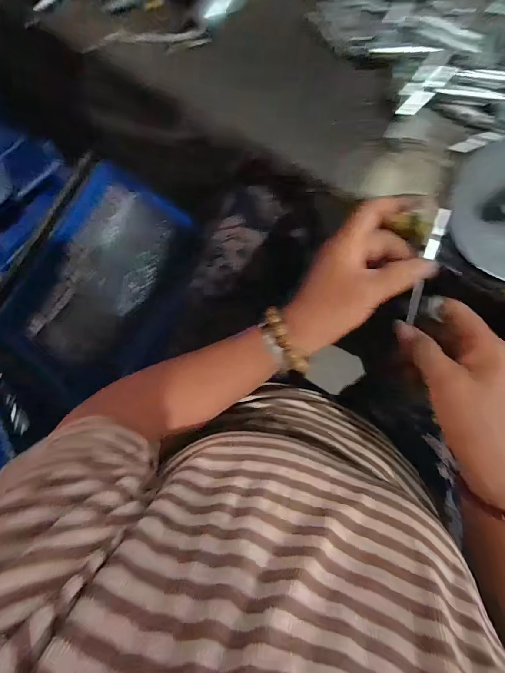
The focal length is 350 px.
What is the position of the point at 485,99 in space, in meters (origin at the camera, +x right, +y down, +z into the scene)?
(0.202, -0.208, 0.301)

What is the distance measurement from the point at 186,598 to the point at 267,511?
0.248ft

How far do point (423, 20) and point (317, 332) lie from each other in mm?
299

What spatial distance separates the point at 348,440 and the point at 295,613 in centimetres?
22.8

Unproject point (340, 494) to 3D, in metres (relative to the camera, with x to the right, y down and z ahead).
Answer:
(0.066, 0.119, 0.277)

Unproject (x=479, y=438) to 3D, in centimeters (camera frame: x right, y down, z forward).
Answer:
(17.2, 7.6, 27.8)

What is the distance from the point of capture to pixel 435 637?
214 mm

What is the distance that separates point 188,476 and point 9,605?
120 millimetres

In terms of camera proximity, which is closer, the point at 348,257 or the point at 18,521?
the point at 18,521

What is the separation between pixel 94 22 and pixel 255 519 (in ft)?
1.457

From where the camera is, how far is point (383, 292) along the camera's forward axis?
0.932 feet

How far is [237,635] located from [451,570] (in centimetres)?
17.2

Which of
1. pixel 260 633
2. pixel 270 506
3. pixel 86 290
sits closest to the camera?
pixel 260 633

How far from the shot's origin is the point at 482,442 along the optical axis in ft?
0.909

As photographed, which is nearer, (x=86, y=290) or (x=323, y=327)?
(x=323, y=327)

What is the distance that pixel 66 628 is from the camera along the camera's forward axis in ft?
0.506

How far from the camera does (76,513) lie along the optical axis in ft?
0.658

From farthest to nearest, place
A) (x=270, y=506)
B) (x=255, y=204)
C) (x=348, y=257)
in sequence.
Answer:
1. (x=255, y=204)
2. (x=348, y=257)
3. (x=270, y=506)

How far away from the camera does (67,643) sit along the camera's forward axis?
150 millimetres

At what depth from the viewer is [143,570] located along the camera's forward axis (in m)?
0.188

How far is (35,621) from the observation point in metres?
0.152

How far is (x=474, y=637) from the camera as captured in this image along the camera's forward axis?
0.226 metres

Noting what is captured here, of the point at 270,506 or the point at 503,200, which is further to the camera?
the point at 503,200
